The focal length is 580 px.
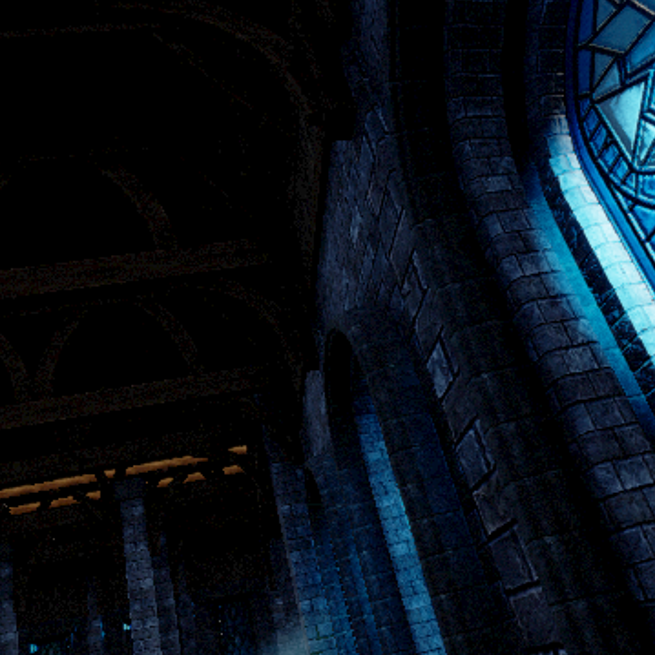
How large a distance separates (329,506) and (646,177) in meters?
4.71

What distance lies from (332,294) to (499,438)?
11.7 feet

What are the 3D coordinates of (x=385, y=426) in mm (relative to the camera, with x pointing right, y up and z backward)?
(336, -588, -3339)

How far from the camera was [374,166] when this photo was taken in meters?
3.56

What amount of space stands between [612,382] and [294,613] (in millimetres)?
19357

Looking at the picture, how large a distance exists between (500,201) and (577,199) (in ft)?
0.98

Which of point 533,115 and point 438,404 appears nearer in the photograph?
point 533,115

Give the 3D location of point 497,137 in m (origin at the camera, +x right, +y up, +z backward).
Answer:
(0.68, 0.74, -2.50)

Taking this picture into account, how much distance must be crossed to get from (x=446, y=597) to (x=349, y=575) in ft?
10.1

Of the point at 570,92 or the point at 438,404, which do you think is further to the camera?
the point at 438,404

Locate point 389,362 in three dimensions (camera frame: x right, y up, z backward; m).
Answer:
(0.37, -0.23, -3.55)

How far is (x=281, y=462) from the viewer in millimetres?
9776

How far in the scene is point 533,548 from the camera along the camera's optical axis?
5.88ft

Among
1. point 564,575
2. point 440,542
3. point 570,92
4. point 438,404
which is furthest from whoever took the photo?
point 438,404

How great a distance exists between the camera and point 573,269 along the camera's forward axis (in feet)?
7.78

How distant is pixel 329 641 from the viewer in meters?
8.24

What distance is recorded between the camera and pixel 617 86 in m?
2.24

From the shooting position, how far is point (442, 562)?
290cm

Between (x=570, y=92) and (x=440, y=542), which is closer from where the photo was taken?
(x=570, y=92)

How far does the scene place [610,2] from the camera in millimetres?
2248

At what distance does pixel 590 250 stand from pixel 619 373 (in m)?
0.49

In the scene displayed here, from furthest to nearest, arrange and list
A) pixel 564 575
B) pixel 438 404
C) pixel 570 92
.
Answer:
pixel 438 404, pixel 570 92, pixel 564 575

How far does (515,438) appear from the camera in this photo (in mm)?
1957
